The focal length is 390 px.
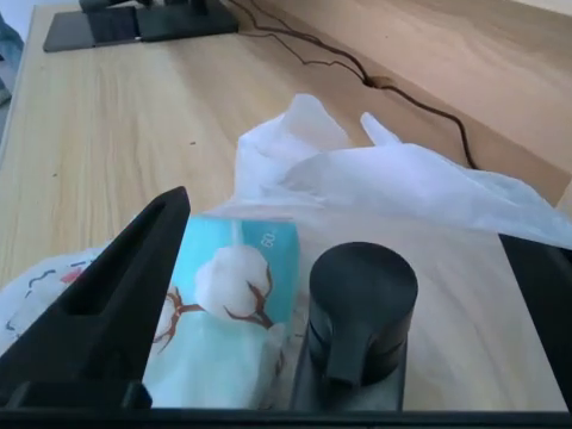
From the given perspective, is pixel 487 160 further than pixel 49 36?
No

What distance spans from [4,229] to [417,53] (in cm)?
46.6

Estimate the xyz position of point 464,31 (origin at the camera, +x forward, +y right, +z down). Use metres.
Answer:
(0.400, 0.192, -0.197)

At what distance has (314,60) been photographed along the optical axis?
0.64 meters

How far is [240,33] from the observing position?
2.470ft

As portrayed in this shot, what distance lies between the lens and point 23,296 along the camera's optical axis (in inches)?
8.33

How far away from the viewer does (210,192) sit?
14.41 inches

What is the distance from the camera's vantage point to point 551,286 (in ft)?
0.28

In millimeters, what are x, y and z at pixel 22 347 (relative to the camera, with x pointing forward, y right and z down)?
(71, -46, 23)

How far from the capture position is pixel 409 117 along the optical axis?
18.87 inches

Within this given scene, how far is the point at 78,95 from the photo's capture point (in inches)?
20.82

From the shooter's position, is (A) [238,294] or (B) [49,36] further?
(B) [49,36]

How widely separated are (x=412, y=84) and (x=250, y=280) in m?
0.41

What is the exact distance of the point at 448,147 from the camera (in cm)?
41.7

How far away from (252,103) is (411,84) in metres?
0.21

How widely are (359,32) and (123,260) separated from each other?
0.57m

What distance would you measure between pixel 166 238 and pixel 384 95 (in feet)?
1.61

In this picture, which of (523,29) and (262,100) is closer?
(523,29)

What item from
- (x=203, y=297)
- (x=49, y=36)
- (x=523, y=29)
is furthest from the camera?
(x=49, y=36)

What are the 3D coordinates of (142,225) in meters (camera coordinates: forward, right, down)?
(0.102, -0.036, 0.003)

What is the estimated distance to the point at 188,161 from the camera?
0.41m

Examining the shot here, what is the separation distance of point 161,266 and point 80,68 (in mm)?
621

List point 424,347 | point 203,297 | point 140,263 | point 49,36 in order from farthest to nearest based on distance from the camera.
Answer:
point 49,36, point 424,347, point 203,297, point 140,263
